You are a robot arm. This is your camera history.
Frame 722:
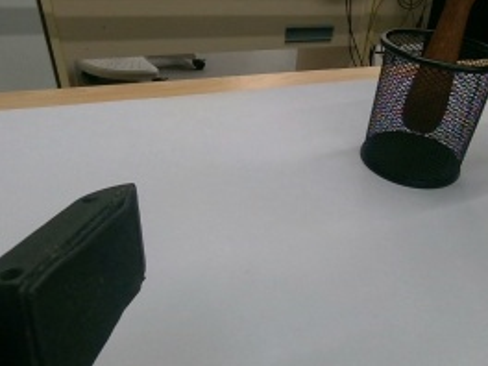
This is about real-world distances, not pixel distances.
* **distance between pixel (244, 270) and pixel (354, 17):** 158.7 cm
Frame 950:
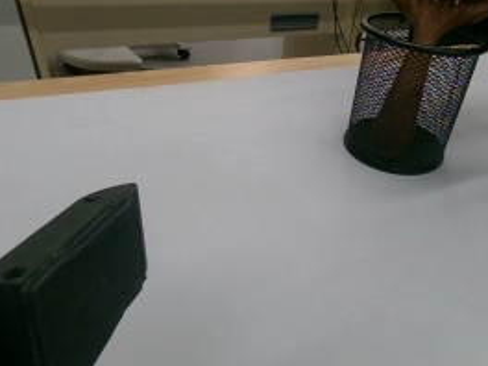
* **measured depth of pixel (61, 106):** 36.5 cm
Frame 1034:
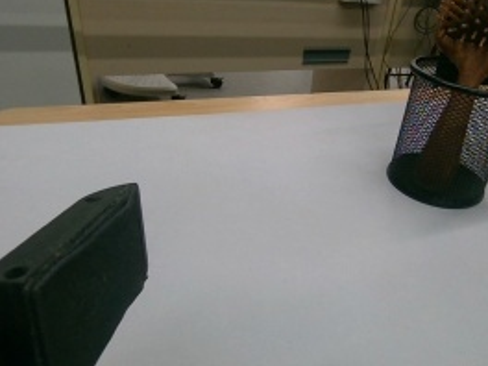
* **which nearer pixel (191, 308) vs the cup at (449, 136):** Pixel (191, 308)
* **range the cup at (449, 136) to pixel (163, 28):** 126.2 cm
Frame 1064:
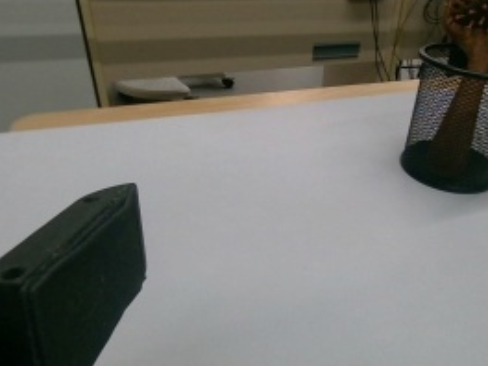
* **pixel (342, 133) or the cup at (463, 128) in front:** The cup at (463, 128)
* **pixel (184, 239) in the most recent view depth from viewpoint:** 26.5 cm
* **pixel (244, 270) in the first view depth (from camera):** 22.5 cm
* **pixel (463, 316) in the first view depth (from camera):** 19.9 cm
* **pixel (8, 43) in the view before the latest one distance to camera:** 123.1 cm
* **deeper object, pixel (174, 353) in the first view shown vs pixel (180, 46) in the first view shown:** Pixel (180, 46) in the first view shown
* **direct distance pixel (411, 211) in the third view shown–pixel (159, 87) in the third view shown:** 176.3 cm
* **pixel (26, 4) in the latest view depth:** 119.9 cm
